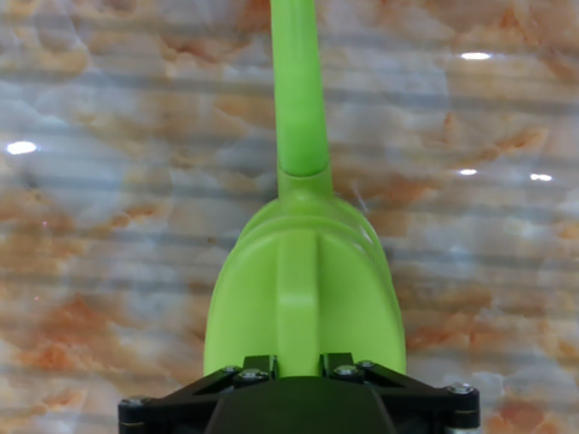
Say the depth of the spot at pixel (x=461, y=301).

About 43.7 cm.

Q: distance between the spot at pixel (x=142, y=304) and the spot at pixel (x=364, y=104)?

About 24.1 cm.

More than 60 cm between the camera and the spot at pixel (x=135, y=283)?

No.

From where this photo was taken, how far away is the spot at pixel (x=4, y=356)?

About 46.7 cm.

